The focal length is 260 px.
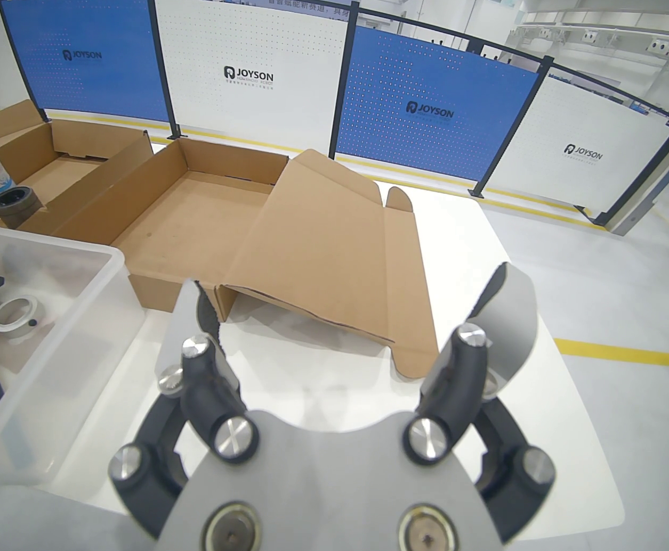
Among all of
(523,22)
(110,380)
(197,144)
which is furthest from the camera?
(523,22)

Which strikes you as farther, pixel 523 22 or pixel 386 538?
pixel 523 22

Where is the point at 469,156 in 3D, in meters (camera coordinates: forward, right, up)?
(2.239, 1.237, 1.086)

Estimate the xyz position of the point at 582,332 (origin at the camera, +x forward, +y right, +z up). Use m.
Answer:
(1.444, 1.481, -0.346)

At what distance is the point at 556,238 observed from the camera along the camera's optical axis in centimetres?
209.1

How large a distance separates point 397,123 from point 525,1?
6.024 feet

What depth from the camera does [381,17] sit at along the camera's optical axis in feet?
5.55

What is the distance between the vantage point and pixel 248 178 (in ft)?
1.64

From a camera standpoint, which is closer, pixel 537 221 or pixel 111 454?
pixel 111 454

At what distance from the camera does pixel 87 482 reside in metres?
0.19

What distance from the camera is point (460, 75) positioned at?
179.9 centimetres

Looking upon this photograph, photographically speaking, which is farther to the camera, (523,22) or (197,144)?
(523,22)

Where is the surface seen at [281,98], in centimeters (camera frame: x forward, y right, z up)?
(204.4, -44.4, 148.6)

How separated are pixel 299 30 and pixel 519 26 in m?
2.16

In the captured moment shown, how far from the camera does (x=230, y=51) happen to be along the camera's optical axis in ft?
5.98

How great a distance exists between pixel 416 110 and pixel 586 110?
4.477 ft

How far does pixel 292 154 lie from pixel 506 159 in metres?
1.96

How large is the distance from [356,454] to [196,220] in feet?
1.44

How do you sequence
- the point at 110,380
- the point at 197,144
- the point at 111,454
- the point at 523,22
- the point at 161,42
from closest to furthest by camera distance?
the point at 111,454, the point at 110,380, the point at 197,144, the point at 161,42, the point at 523,22

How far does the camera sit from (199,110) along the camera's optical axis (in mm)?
2165

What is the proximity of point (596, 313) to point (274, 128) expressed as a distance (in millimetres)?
2838

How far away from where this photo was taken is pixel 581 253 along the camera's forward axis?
2.02 m

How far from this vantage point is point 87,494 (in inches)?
7.27
